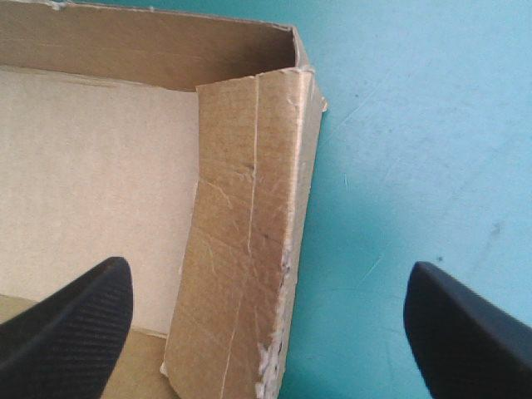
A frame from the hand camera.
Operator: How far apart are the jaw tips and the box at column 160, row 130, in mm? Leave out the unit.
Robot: 204
